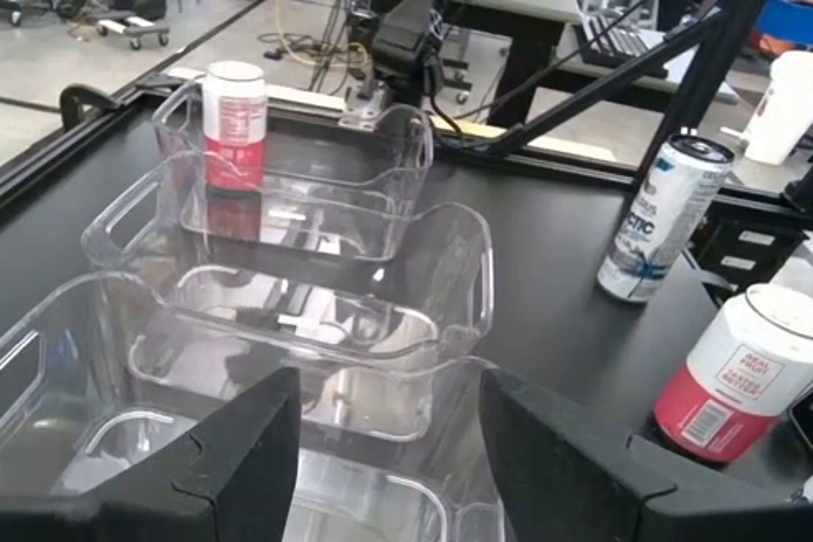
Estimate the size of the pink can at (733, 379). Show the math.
Actual span: about 12.6 cm
Endpoints: (675, 441), (811, 299)
Apparent span = sqrt((811 - 675)^2 + (441 - 299)^2) = 197 px
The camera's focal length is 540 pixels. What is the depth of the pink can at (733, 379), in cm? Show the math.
Distance from the camera = focal length * actual span / apparent span = 540 * 12.6 / 197 = 34.5 cm
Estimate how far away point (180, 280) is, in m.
0.460
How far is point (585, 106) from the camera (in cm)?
74.4
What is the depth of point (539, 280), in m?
0.541
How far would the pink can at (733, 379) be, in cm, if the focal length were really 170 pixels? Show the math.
Distance from the camera = focal length * actual span / apparent span = 170 * 12.6 / 197 = 10.9 cm
